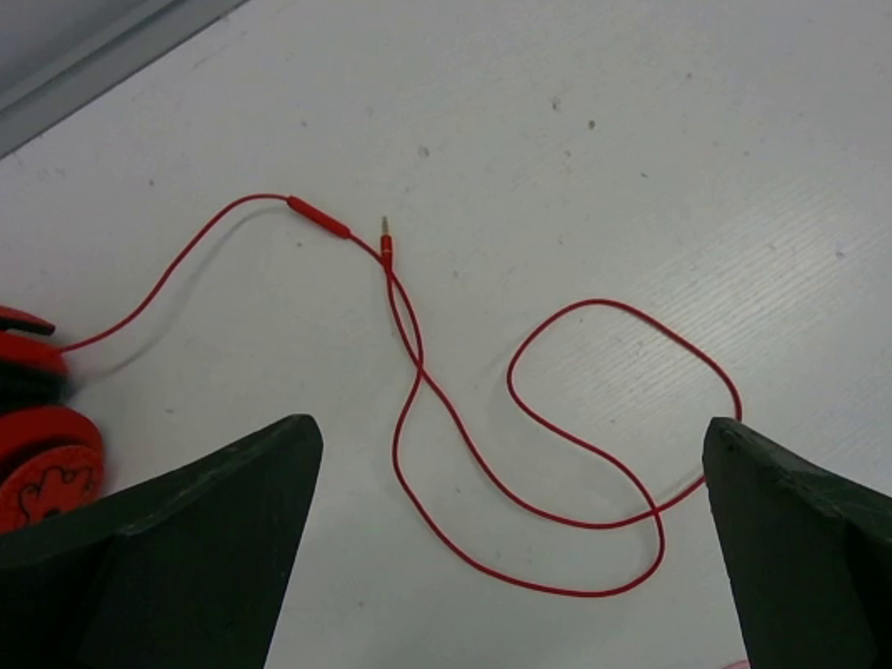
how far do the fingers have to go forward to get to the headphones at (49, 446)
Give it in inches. 3.9 in
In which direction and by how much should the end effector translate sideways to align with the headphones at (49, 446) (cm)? left: 25.2 cm
